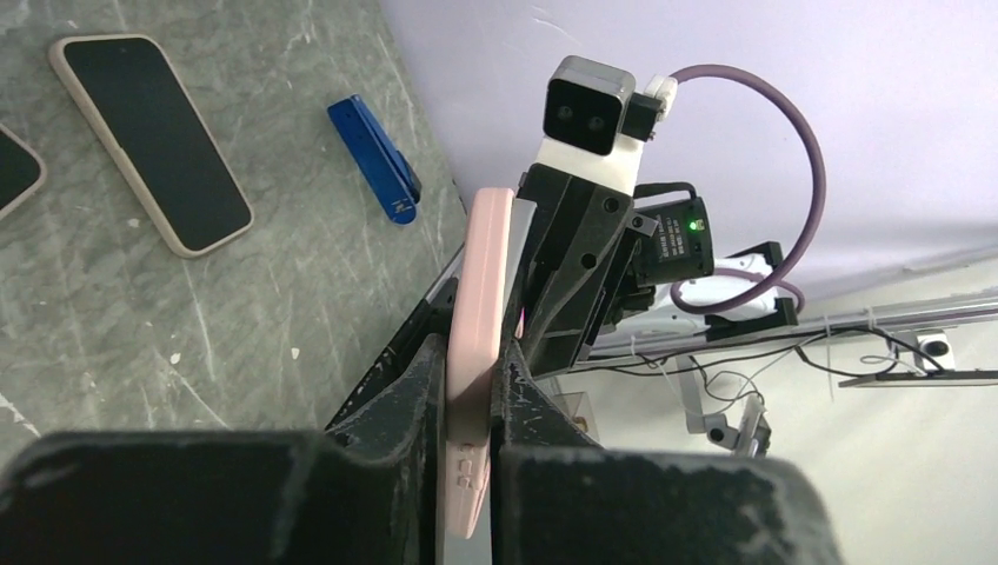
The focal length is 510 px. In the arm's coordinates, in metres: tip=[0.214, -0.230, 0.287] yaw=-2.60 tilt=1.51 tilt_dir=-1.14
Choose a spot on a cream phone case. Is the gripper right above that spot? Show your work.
Cream phone case: pixel (479, 305)
Spot straight below the gripper: (4, 445)
Offset right in the picture ≈ -0.018 m (as if seen from straight overhead; perspective puts the point's pixel right of the landing spot)
Offset up in the picture ≈ 0.001 m
Picture right, in the arm's axes = (cos(yaw), sin(yaw)) = (cos(-2.60), sin(-2.60)) = (-0.857, -0.516)
Picture up, in the arm's axes = (-sin(yaw), cos(yaw)) = (0.516, -0.857)
Move = offset right × picture right + offset up × picture up = -0.018 × (-0.857, -0.516) + 0.001 × (0.516, -0.857) = (0.016, 0.008) m
Target = tip + move = (0.214, -0.230) + (0.016, 0.008) = (0.230, -0.222) m
Distance to move = √(0.016² + 0.008²) = 0.018 m
Lined up (within 0.02 m)? 0.018 < 0.02, so yes
